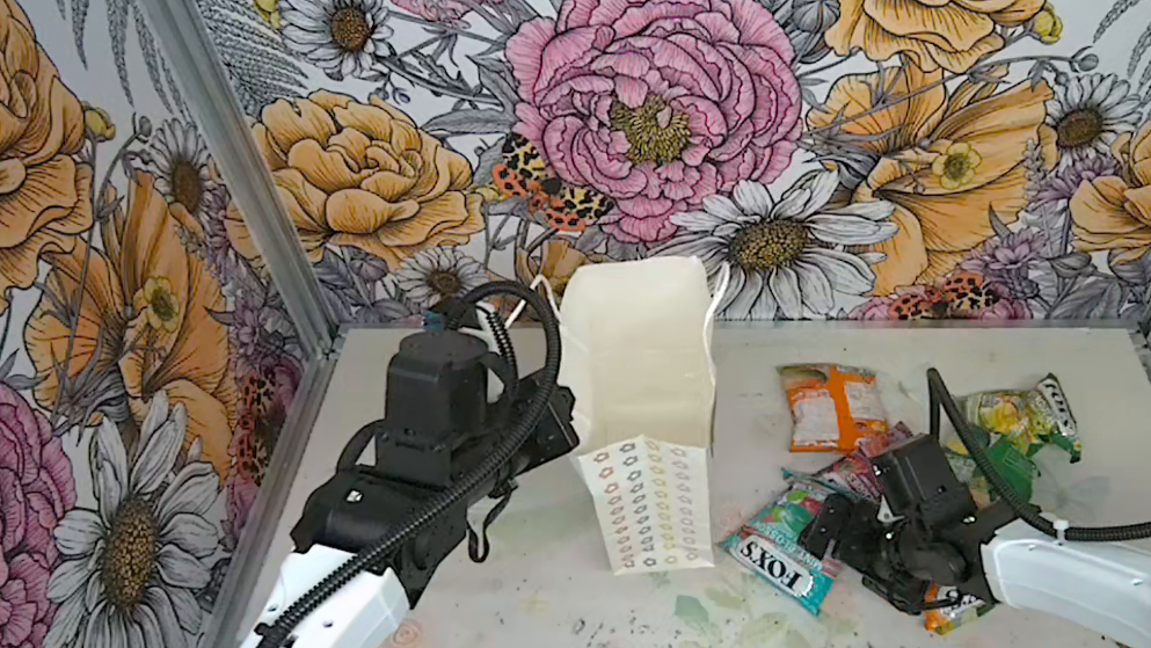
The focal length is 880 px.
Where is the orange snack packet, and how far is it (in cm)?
(831, 406), 111.1 cm
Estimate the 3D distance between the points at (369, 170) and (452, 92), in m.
0.16
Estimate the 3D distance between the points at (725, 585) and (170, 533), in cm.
59.3
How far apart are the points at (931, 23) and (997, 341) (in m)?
0.47
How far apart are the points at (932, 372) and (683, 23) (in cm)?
47.2
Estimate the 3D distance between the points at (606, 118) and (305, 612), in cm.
71.6
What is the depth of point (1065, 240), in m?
1.18
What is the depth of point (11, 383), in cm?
71.7
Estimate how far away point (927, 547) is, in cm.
72.5
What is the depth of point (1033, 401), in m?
1.08
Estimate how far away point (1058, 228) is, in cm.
115.9
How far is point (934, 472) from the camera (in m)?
0.75
